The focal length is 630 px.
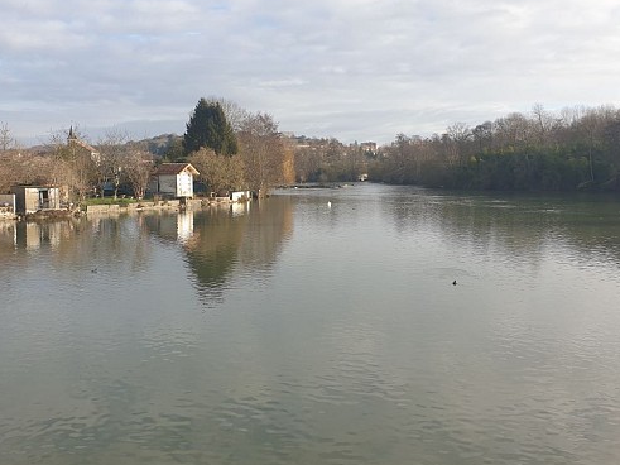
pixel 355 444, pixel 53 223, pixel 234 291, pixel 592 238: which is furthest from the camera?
pixel 53 223

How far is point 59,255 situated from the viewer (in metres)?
23.1

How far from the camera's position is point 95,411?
8892 millimetres

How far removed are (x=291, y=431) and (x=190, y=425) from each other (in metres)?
1.39

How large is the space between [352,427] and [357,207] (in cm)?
4108

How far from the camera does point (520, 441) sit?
27.0 feet

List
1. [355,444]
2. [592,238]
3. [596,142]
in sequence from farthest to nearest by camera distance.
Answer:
[596,142] → [592,238] → [355,444]

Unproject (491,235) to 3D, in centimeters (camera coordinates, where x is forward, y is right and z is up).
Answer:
(2933, 834, -14)

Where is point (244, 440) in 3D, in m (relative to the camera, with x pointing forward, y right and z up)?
(8.08, -0.85, -2.67)

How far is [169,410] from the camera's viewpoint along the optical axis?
897 centimetres

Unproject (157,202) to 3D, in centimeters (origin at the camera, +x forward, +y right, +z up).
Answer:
(4747, -1171, 228)

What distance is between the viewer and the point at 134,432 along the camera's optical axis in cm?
824

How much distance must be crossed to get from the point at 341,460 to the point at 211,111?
189 feet

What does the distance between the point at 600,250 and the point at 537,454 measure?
59.9 feet

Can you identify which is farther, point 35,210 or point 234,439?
point 35,210

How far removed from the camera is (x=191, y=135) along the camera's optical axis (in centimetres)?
6219

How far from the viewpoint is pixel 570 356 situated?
37.9 feet

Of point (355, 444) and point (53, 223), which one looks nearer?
point (355, 444)

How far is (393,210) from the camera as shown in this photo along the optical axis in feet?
150

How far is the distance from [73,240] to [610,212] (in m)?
32.9

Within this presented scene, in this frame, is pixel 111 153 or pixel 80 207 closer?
pixel 80 207

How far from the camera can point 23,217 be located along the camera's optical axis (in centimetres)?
3649

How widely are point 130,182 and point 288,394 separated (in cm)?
4613
